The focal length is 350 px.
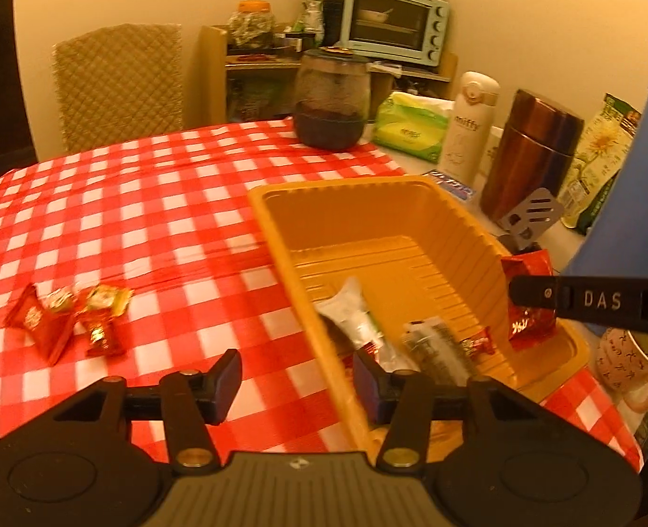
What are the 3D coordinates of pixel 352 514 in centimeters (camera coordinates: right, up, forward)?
(0.5, -4.0, 4.6)

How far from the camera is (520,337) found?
0.640 feet

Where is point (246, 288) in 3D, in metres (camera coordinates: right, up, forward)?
(-0.070, -0.023, 0.312)

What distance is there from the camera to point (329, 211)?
1.156 ft

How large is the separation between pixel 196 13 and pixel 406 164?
1038mm

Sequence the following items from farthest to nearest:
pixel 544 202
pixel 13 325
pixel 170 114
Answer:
1. pixel 170 114
2. pixel 544 202
3. pixel 13 325

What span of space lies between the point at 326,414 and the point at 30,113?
147.0 centimetres

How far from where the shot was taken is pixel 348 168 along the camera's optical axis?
1.686 feet

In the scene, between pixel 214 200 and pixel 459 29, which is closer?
pixel 214 200

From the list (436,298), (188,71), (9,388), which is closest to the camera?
(9,388)

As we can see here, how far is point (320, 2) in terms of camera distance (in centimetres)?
101.8

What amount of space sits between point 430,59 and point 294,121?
0.972 meters

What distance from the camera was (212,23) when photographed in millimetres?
1040

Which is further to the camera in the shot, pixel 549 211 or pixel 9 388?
pixel 549 211

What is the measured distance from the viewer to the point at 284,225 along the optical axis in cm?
33.9

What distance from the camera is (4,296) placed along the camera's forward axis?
249 millimetres

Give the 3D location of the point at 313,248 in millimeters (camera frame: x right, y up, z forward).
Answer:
(-11, 15, 363)

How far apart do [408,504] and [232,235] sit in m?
0.343

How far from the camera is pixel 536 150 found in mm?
388

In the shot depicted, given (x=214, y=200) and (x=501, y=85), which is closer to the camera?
(x=214, y=200)

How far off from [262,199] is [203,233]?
9.4 centimetres

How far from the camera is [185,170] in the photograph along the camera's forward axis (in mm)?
452

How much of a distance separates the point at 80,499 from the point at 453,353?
26.5cm
